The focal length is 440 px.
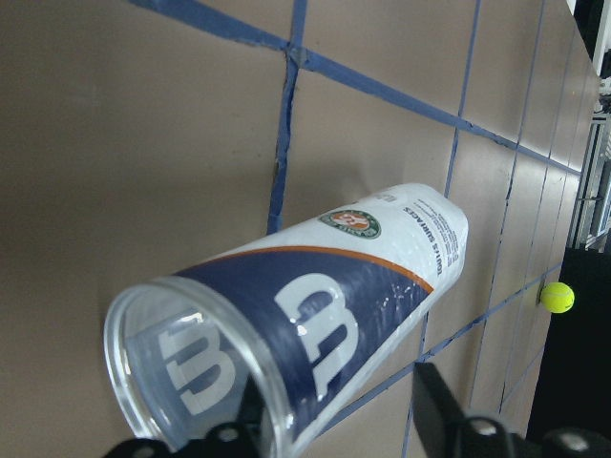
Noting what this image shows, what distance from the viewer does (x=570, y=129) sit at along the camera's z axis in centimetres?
89.5

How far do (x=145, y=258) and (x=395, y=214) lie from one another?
118 mm

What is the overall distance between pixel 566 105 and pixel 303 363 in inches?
34.63

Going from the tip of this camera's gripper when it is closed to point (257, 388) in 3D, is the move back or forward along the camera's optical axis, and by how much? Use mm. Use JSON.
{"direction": "back", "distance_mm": 27}

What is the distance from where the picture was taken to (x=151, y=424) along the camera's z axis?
0.16 metres

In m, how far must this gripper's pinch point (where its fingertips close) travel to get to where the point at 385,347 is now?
0.03

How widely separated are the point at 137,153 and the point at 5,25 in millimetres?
55

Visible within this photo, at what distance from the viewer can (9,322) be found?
14.3 cm

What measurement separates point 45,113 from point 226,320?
0.09 metres

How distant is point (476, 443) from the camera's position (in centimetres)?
10.6

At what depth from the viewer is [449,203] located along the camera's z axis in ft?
0.88

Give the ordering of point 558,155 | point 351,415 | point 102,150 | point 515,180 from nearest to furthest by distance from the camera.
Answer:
point 102,150 → point 351,415 → point 515,180 → point 558,155

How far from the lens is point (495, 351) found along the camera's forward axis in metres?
0.73

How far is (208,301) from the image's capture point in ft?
0.40

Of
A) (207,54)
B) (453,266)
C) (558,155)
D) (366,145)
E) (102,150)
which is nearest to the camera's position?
(102,150)

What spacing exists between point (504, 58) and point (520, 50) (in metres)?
0.06

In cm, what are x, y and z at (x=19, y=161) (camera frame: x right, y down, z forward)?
(-9.0, -2.1, 13.6)

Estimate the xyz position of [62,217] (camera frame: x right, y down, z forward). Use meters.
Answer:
(-0.084, -0.004, 0.149)

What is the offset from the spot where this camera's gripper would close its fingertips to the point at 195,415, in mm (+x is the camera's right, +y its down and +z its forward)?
(-54, 10, 1)

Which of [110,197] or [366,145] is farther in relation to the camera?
[366,145]

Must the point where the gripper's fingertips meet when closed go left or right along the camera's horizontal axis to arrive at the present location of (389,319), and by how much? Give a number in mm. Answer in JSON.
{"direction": "right", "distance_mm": 20}

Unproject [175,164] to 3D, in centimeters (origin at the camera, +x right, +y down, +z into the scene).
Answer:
(-5.5, -2.6, 18.0)

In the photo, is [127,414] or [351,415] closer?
[127,414]

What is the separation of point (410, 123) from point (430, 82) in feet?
0.14

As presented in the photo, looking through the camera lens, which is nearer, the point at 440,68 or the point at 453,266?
the point at 453,266

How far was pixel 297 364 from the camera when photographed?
128mm

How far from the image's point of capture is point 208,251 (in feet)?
0.67
